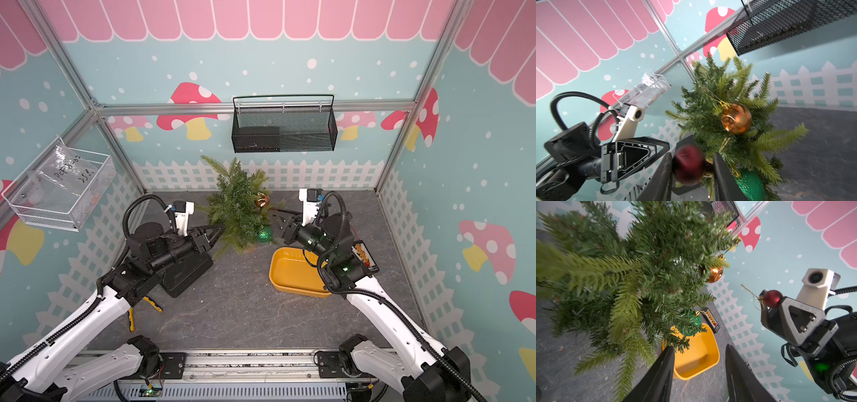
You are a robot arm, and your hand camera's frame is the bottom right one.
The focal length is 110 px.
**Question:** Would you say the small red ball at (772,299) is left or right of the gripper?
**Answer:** Right, no doubt.

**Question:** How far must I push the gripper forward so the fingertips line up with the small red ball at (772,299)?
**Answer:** Around 101 mm to go.

